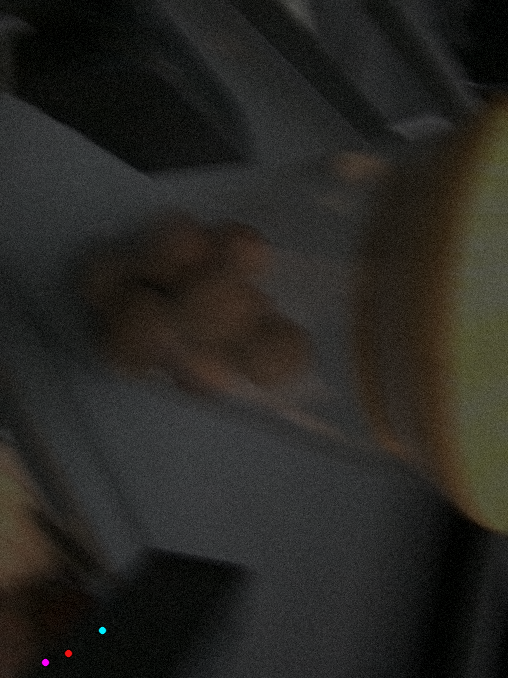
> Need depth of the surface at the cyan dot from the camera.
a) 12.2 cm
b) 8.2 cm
b
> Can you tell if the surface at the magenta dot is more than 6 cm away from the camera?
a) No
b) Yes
b
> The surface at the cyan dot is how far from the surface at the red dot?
0.6 cm.
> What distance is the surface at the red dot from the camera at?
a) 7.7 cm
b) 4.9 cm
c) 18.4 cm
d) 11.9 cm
a
